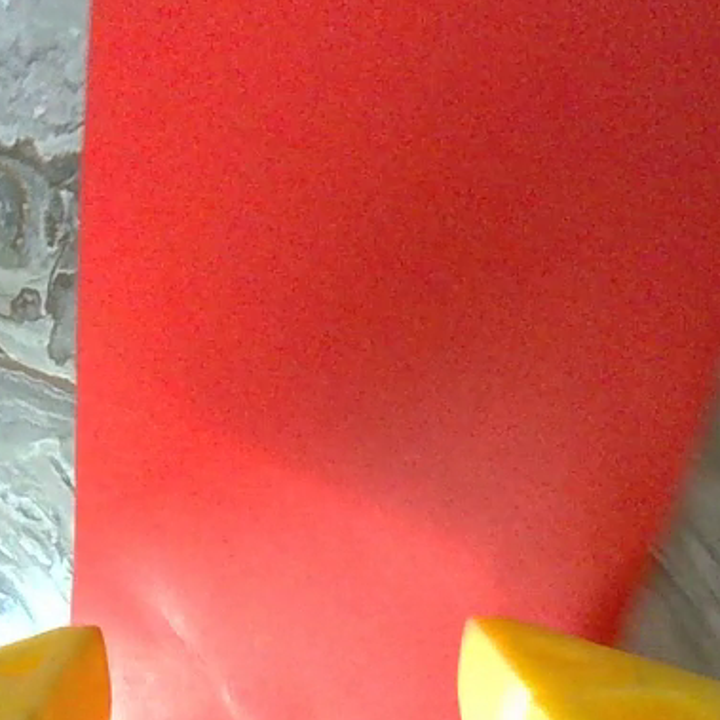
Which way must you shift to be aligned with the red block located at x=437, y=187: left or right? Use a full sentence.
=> In the photo, the red block is found to the right of the gripper.
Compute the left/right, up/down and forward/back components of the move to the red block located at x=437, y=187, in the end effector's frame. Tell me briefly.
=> You'd move 1.9 cm right, 5.4 cm up and 2.4 cm forward.
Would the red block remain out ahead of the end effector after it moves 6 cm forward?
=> no
